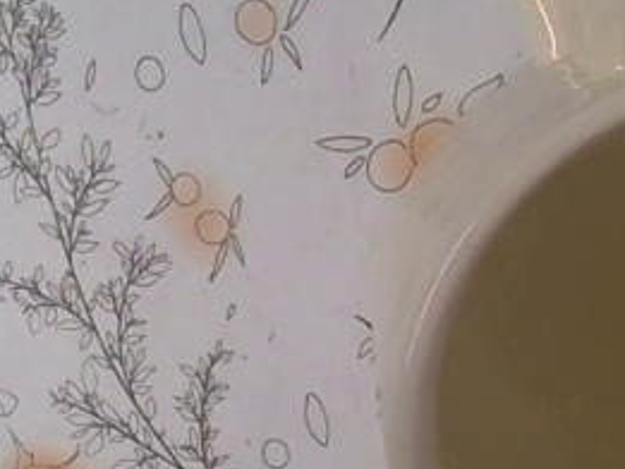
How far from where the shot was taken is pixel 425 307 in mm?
115

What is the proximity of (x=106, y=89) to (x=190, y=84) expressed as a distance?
1.6 centimetres

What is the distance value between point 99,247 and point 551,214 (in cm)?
8.9

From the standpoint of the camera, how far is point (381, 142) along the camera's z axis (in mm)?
199

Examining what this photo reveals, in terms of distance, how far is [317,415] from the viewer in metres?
0.207

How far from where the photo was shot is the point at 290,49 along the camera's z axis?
0.200 m

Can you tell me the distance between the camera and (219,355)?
0.208 meters

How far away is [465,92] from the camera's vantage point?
0.645 feet

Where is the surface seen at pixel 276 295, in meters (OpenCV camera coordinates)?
(-0.007, 0.012, 0.205)

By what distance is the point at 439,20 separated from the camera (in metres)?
0.196

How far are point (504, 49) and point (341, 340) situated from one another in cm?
6.4

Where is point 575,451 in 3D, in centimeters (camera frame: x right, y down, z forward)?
(5.2, 4.3, 19.7)

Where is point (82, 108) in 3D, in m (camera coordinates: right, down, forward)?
(-0.044, -0.024, 0.205)

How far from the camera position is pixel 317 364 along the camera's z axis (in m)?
0.206

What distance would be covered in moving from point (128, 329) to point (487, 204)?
0.114 metres

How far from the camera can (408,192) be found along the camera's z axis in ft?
0.653
